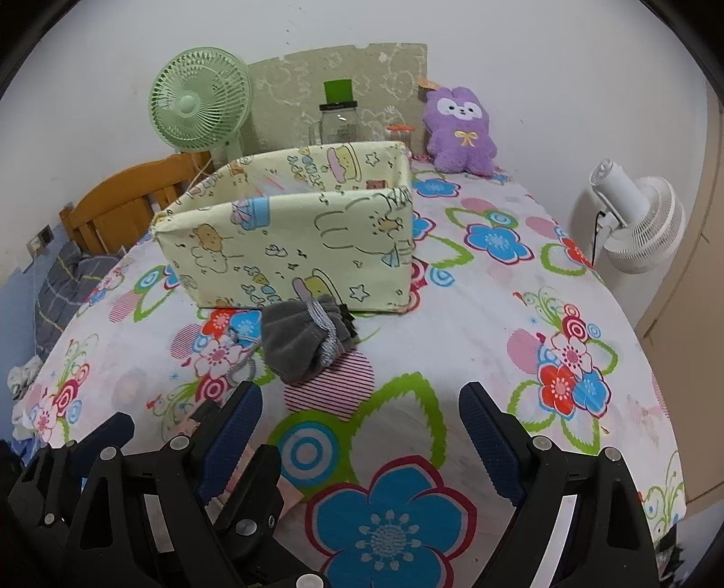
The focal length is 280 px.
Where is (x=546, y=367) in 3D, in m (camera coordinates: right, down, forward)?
(0.130, 0.040, 0.160)

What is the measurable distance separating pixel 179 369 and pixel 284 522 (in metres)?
0.14

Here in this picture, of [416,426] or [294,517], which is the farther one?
[416,426]

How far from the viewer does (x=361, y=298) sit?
19.6 centimetres

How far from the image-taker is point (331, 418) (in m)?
0.15

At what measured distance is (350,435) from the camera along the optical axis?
5.72 inches

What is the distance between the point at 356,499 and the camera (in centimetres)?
11.8

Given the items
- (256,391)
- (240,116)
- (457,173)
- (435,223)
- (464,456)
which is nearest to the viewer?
(256,391)

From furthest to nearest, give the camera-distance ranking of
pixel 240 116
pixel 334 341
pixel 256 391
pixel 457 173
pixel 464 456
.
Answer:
pixel 457 173 → pixel 240 116 → pixel 334 341 → pixel 464 456 → pixel 256 391

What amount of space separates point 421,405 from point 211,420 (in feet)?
0.38

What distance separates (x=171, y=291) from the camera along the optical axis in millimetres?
262

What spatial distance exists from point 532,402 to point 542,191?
2.192ft

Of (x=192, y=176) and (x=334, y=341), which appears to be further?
(x=192, y=176)

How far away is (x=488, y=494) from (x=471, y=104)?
60.2cm

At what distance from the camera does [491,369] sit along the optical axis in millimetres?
166

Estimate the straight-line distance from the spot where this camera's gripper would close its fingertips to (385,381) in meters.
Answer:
0.04

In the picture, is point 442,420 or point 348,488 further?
point 442,420

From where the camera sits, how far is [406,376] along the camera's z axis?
170 millimetres

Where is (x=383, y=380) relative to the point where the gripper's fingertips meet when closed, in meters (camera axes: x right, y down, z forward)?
(0.013, 0.007, 0.041)

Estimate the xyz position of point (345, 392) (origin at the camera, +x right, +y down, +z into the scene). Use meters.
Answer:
(-0.008, 0.050, 0.166)

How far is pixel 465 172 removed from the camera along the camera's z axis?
0.46 metres

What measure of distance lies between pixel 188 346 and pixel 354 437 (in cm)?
15.8

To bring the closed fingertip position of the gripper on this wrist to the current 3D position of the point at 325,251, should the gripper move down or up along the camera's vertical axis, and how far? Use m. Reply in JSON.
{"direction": "up", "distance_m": 0.073}

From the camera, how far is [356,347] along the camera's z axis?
19.0 centimetres

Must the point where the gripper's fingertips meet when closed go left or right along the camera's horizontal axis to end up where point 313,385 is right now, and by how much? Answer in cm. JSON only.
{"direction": "left", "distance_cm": 3.1}

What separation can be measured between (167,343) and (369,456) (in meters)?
0.20

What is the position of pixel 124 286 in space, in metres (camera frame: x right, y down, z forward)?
(-0.327, -0.032, 0.285)
